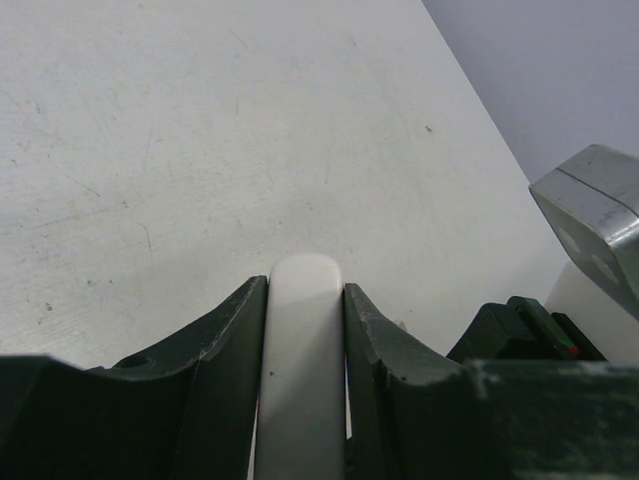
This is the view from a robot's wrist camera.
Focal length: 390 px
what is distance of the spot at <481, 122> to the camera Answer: about 58.8 cm
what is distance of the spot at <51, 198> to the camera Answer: about 23.5 cm
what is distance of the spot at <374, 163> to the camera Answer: about 41.4 cm
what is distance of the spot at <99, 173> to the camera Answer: about 25.5 cm
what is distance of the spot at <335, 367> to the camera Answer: about 12.1 cm
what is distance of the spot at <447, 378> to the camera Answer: about 3.9 cm
